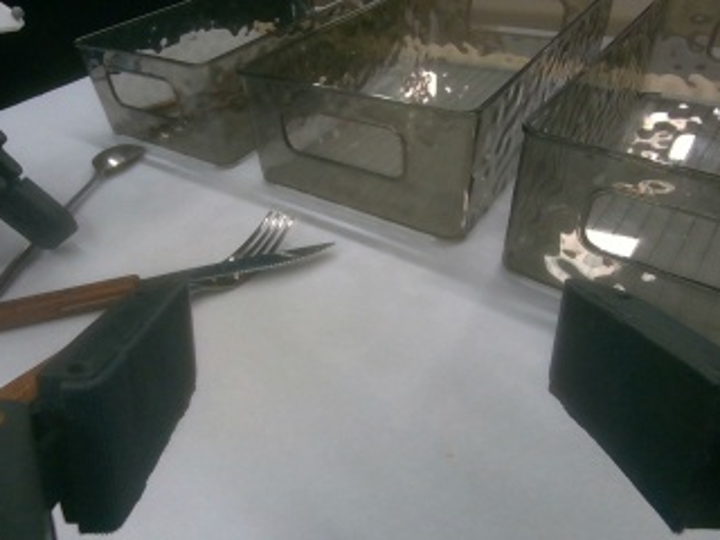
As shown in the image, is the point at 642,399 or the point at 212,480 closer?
the point at 642,399

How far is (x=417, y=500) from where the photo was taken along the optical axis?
17.3cm

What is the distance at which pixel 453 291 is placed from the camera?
24.9 cm

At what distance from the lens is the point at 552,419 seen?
195 millimetres

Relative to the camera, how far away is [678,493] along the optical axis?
7.1 cm

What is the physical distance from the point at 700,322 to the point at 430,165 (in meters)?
0.134

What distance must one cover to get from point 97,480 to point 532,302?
0.213m

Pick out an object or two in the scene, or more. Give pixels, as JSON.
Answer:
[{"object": "clear bins", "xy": [437, 124]}]

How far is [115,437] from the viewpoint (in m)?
0.066

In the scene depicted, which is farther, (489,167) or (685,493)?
(489,167)

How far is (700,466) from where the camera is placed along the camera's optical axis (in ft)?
0.222

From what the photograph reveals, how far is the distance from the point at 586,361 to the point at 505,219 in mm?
211

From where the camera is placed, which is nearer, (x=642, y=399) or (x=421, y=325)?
(x=642, y=399)

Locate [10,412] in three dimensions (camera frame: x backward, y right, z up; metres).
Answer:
(-0.060, -0.045, -0.018)

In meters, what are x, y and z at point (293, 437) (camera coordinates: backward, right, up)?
(-0.193, -0.027, -0.067)

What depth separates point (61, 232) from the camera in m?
0.275

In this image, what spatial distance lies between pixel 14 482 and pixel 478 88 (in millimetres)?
447

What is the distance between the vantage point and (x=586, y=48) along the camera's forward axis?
14.04 inches
